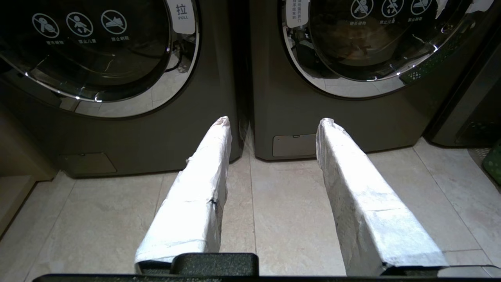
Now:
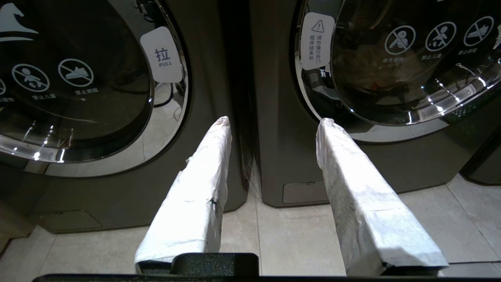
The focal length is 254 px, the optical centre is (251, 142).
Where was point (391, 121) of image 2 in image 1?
[360, 77]
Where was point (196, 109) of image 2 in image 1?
[204, 59]
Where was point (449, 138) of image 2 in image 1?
[409, 98]
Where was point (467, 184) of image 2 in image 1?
[430, 147]
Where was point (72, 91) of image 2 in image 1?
[108, 38]
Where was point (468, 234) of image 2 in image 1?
[426, 183]
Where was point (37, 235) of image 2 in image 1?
[60, 179]
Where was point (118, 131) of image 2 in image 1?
[140, 76]
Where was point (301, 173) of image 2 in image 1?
[288, 125]
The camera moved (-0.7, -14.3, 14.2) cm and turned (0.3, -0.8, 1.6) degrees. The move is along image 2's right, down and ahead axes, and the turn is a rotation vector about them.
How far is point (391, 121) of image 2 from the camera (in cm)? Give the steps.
Match in image 1: (360, 77)
Lens distortion: small
With the camera's turn undone = (360, 77) rotated by (-0.3, 0.8, -1.6) degrees = (362, 75)
Disparity in y = 75 - 121 = -46 px
Pixels from centre = 75 - 142 = -67 px
Depth = (focal length * move down - pixels from centre * move ahead) / disparity = (254 * (-14.3) - (-67) * 14.2) / (-46) = (-3632.2 - (-951.4)) / (-46) = -2680.8 / (-46) = 58.3 cm
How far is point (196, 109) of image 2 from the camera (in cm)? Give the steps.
Match in image 1: (204, 59)
Lens distortion: small
With the camera's turn undone = (204, 59) rotated by (-0.3, 0.8, -1.6) degrees = (205, 62)
Disparity in y = 62 - 109 = -47 px
Pixels from centre = 62 - 142 = -80 px
Depth = (focal length * move down - pixels from centre * move ahead) / disparity = (254 * (-14.3) - (-80) * 14.2) / (-47) = (-3632.2 - (-1136)) / (-47) = -2496.2 / (-47) = 53.1 cm
